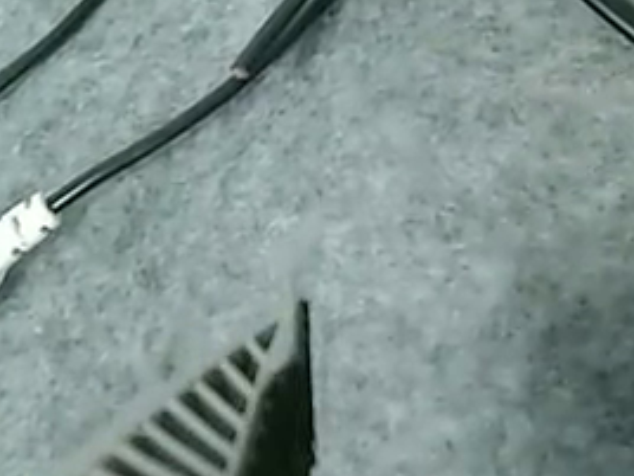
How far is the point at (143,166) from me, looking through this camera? Its depth is about 9.1 inches.
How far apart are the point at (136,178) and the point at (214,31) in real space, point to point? It comes to 1.5 inches.
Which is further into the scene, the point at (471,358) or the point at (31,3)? The point at (31,3) is further away.
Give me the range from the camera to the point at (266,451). Estimated at 4.1 inches.
